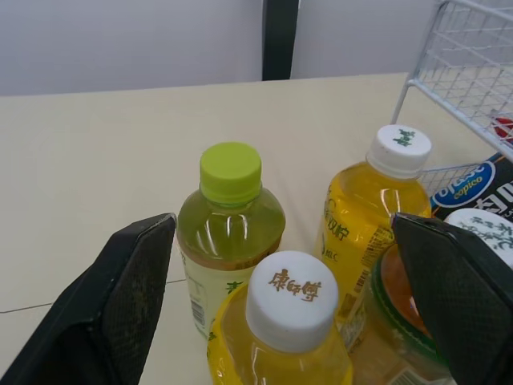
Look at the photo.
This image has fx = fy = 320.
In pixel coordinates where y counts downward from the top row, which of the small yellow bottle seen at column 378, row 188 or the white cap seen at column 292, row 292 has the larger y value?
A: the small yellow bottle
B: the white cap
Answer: B
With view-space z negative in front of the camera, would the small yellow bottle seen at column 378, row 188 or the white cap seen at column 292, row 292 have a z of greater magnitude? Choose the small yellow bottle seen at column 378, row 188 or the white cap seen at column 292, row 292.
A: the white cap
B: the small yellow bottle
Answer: B
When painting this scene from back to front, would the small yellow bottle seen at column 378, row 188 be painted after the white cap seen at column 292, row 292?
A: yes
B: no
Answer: B
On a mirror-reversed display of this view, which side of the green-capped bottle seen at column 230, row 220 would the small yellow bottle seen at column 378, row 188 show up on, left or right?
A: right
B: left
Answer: B
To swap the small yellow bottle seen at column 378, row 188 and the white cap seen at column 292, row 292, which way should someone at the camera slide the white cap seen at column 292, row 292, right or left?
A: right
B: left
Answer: A
